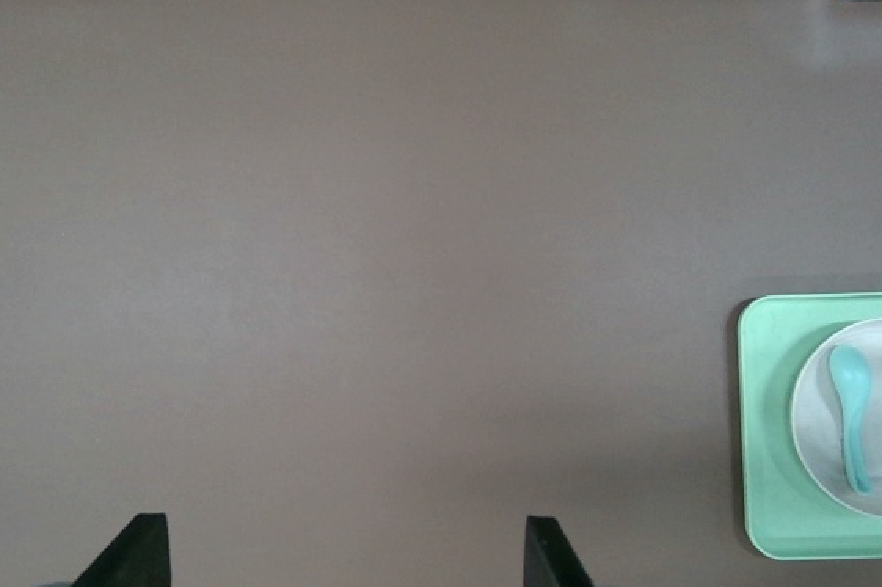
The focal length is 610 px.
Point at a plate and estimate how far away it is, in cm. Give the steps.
Location: (816, 421)
Endpoints: (836, 333), (836, 499)
Size in the image = 499 - 333 = 166 px
Physical size ≈ 16.5 cm
Depth = focal length × physical size / size in the image = 610 × 16.5 / 166 = 60.6 cm
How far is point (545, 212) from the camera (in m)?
0.622
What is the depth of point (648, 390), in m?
0.616
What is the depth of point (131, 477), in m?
0.619
